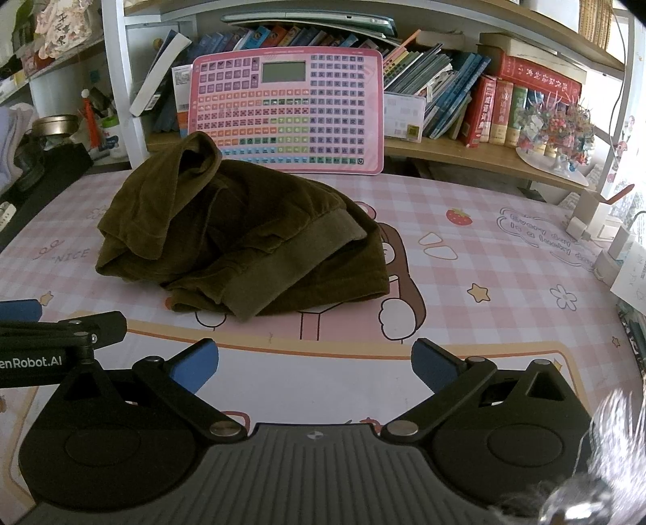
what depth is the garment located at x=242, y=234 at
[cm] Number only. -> 24.7
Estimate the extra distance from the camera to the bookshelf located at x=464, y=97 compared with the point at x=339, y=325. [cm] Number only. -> 17.4
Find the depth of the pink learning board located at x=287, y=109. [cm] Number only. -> 41.6
